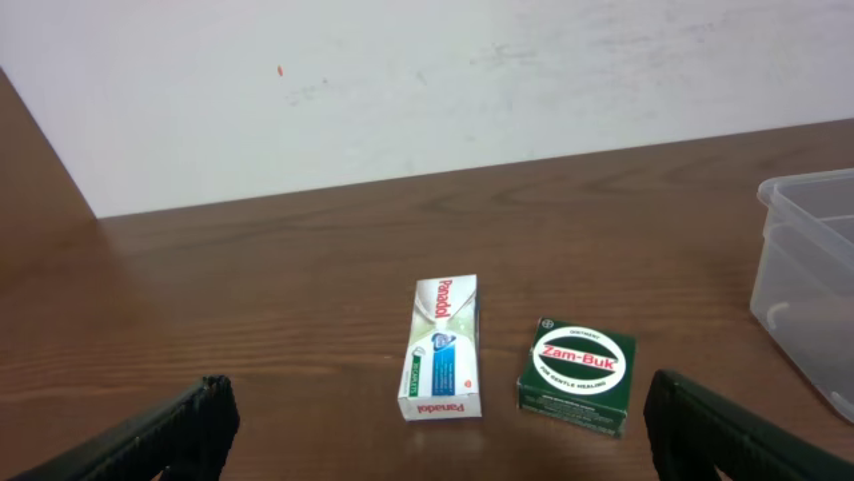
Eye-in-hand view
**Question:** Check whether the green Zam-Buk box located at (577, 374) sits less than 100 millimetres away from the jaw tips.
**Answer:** no

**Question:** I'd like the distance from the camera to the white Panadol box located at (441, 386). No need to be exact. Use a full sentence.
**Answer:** The camera sees the white Panadol box located at (441, 386) at a depth of 268 millimetres.

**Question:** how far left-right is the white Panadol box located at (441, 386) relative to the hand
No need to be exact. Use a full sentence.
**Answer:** The lateral offset of the white Panadol box located at (441, 386) from the gripper fingertips is 8 millimetres right.

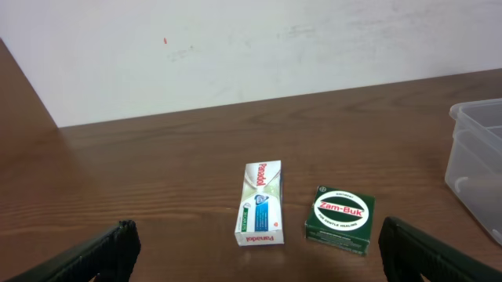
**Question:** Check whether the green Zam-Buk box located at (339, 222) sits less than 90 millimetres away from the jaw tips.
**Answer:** no

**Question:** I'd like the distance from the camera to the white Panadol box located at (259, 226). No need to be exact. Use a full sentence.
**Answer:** The camera sees the white Panadol box located at (259, 226) at a depth of 268 millimetres.

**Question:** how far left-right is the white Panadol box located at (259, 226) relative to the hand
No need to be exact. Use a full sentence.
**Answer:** The lateral offset of the white Panadol box located at (259, 226) from the gripper fingertips is 8 millimetres right.

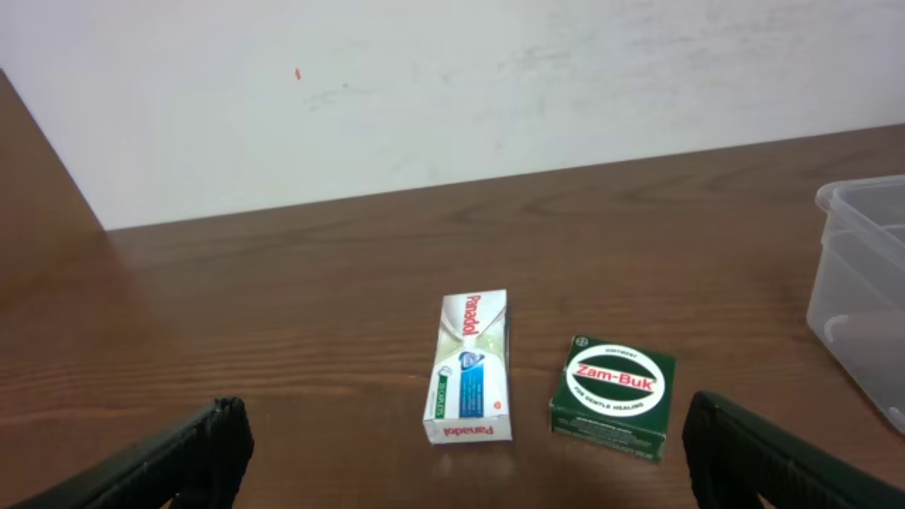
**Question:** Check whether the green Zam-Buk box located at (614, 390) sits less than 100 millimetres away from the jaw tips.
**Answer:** no

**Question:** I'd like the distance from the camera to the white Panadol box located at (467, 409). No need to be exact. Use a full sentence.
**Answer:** The camera sees the white Panadol box located at (467, 409) at a depth of 268 millimetres.

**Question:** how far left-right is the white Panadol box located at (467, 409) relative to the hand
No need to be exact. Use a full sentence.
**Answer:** The lateral offset of the white Panadol box located at (467, 409) from the gripper fingertips is 8 millimetres right.

